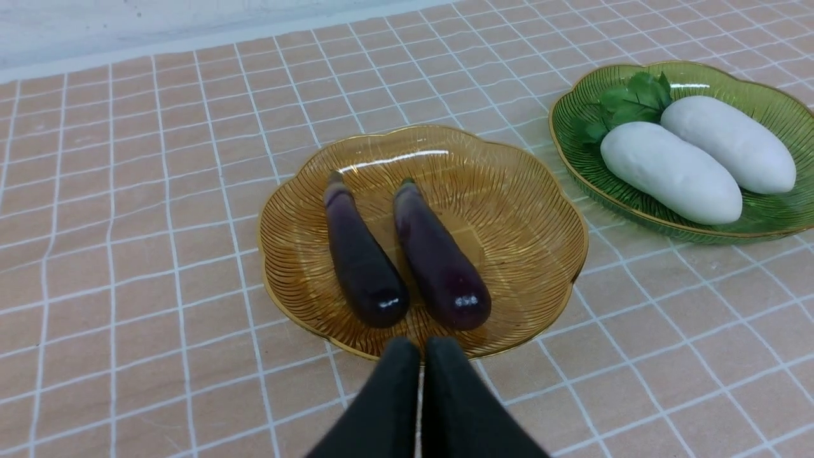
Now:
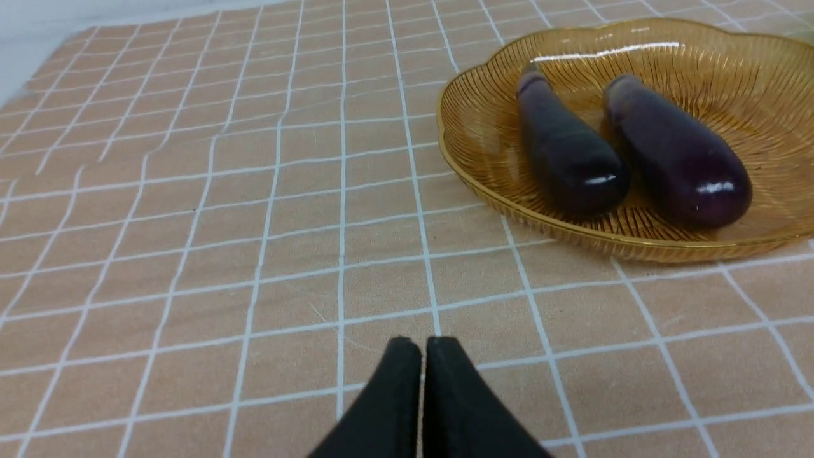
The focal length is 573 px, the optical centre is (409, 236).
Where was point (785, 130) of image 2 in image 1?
[523, 225]
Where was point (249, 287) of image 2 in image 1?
[107, 426]
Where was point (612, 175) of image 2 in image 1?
[396, 299]
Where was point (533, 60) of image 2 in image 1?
[337, 170]
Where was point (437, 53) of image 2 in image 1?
[254, 141]
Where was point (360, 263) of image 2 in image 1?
[205, 387]
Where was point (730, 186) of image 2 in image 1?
[476, 301]
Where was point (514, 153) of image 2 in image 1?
[327, 257]
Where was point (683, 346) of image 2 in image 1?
hidden
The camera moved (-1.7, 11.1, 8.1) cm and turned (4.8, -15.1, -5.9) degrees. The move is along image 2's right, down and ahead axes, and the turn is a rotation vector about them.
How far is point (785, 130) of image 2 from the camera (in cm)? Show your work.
Match in image 1: (523, 225)
Lens distortion: small
Corrected for the turn = (523, 225) rotated by (-4.8, 15.1, 5.9) degrees = (691, 296)
Shift in y = 296 − 130 = 166 px
Pixels from centre = 296 − 236 = 60 px
Depth = (focal length × move down − pixels from centre × move ahead) ÷ shift = (573 × 11.1 − 60 × 8.1) ÷ 166 = (6360.3 − 486) ÷ 166 = 5874.3 ÷ 166 = 35.4 cm
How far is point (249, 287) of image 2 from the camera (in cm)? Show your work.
Match in image 1: (107, 426)
Lens distortion: small
Corrected for the turn = (107, 426) rotated by (-4.8, 15.1, 5.9) degrees = (256, 436)
Shift in y = 436 − 287 = 149 px
Pixels from centre = 436 − 236 = 200 px
Depth = (focal length × move down − pixels from centre × move ahead) ÷ shift = (573 × 11.1 − 200 × 8.1) ÷ 149 = (6360.3 − 1620) ÷ 149 = 4740.3 ÷ 149 = 31.8 cm
